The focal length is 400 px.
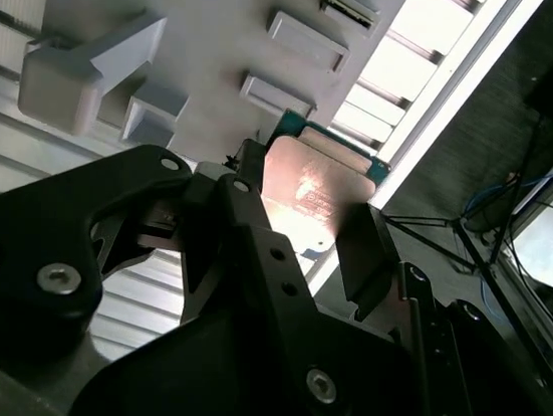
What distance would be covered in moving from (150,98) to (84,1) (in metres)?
0.079

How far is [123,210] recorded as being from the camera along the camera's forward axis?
9.0 cm

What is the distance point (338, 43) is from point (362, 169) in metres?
0.174

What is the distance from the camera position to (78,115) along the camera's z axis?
0.172 meters

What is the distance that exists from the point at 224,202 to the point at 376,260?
5.5cm

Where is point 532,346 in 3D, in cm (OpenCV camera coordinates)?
(56.0, 30.2, 85.1)

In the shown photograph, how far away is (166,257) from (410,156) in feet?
0.838

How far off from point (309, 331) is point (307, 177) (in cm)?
8.0

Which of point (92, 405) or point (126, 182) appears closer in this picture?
point (92, 405)

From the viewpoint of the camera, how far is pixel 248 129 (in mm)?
323

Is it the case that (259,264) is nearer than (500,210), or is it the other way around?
(259,264)

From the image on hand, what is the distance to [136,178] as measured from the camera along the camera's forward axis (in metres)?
0.095

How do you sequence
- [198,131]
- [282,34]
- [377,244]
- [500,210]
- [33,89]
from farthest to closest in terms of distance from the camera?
[500,210] → [198,131] → [282,34] → [33,89] → [377,244]

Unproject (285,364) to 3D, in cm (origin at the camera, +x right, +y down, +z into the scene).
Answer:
(0.1, 2.5, 6.2)

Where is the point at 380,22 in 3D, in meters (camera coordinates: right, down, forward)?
(0.073, -0.129, 0.278)

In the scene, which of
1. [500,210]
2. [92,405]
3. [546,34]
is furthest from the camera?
[500,210]

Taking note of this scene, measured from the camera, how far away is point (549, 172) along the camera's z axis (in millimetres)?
1025

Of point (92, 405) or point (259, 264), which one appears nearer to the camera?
point (92, 405)

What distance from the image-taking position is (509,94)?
114.7cm

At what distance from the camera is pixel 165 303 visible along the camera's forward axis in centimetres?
44.3

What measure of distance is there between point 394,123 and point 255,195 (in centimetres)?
24.8

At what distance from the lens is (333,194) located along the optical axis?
14.7cm

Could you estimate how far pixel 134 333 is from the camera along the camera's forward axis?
1.541 ft
